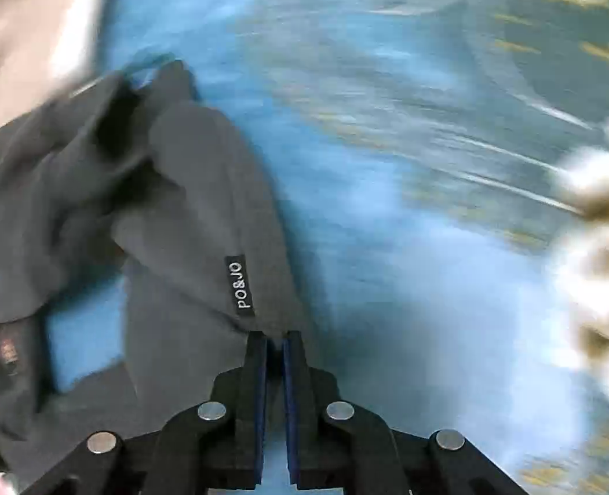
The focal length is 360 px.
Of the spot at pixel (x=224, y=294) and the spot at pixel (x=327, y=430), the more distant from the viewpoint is the spot at pixel (x=224, y=294).
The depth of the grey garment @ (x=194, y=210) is 0.174m.
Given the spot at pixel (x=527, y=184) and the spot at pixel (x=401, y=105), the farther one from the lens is the spot at pixel (x=401, y=105).
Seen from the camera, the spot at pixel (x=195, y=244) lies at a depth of 0.172m.
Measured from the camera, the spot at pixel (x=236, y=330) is 0.165m away.
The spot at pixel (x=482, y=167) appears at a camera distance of 0.154m.
